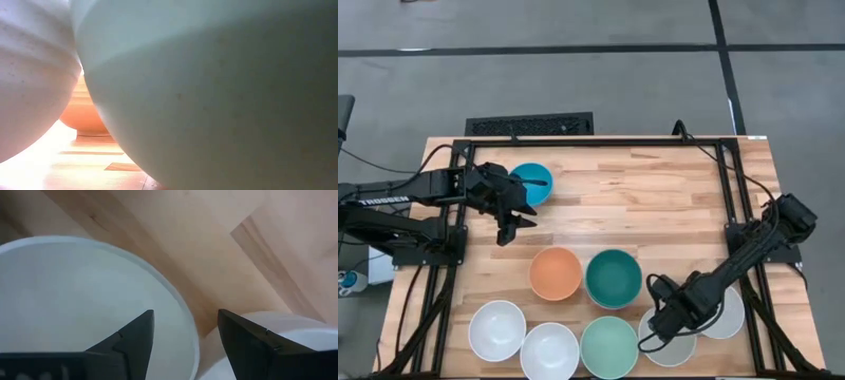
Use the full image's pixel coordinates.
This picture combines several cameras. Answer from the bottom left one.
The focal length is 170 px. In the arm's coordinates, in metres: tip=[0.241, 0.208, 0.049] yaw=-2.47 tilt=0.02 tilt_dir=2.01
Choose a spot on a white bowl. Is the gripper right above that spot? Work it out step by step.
White bowl: pixel (79, 306)
Where the gripper would land: (180, 282)
Error right in the picture ≈ -0.098 m
Error up in the picture ≈ -0.023 m
Picture right, in the arm's axes = (cos(yaw), sin(yaw)) = (cos(-2.47), sin(-2.47)) = (-0.783, -0.622)
Picture up, in the arm's axes = (-sin(yaw), cos(yaw)) = (0.622, -0.783)
Move = error right × picture right + error up × picture up = -0.098 × (-0.783, -0.622) + (-0.023) × (0.622, -0.783) = (0.062, 0.079) m
Goal = tip + move = (0.241, 0.208) + (0.062, 0.079) = (0.303, 0.287) m
Length of the move = √(0.062² + 0.079²) = 0.100 m
Lined up (within 0.02 m)? 0.100 ≥ 0.02, so no
